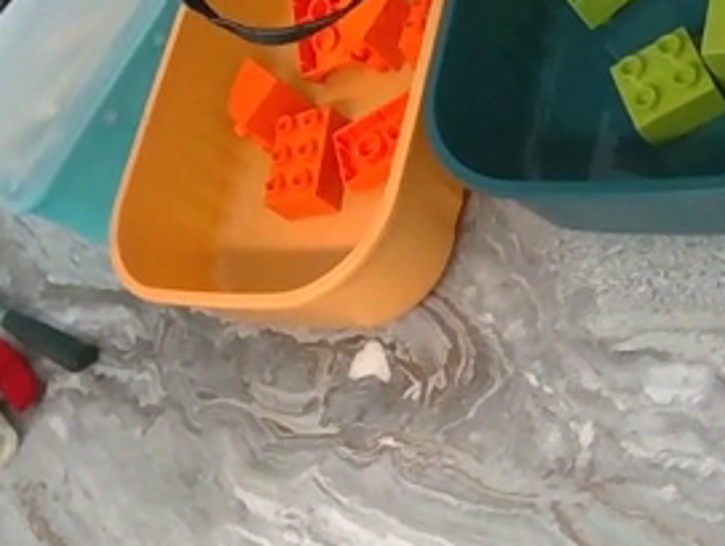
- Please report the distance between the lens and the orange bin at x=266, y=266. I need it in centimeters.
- I'd say 50.5 centimeters.
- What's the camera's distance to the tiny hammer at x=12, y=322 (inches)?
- Its depth is about 23.4 inches.
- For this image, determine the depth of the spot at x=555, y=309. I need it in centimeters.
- 41.0 centimeters.
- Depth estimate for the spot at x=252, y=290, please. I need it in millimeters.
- It's roughly 501 millimeters from the lens.
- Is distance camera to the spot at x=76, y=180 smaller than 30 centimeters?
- No
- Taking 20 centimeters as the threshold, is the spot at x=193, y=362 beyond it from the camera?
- Yes
